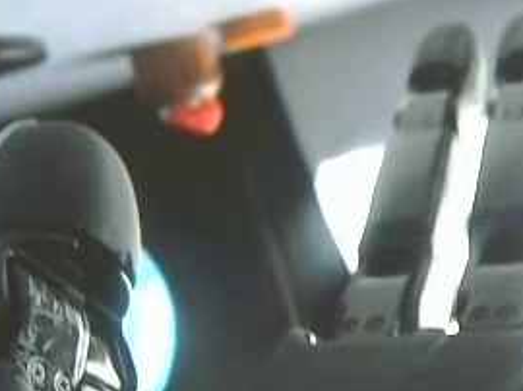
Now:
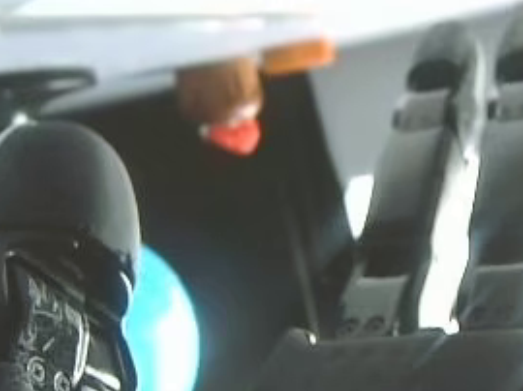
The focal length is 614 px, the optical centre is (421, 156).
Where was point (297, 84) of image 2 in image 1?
[255, 59]
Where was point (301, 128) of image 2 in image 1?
[265, 112]
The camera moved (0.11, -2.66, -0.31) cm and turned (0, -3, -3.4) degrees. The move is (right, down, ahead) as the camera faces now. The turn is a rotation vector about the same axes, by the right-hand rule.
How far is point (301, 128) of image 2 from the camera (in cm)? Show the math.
Match in image 1: (265, 112)
Lens distortion: small
Without the rotation = (265, 112) rotated by (0, 3, 3.4) degrees = (302, 104)
Shift in y = 104 − 128 = -24 px
Pixels from centre = 104 − 156 = -52 px
Depth = (focal length × move down − pixels from centre × move ahead) / shift = (614 × (-2.66) − (-52) × (-0.31)) / (-24) = (-1633.24 − 16.12) / (-24) = -1649.36 / (-24) = 68.7 cm
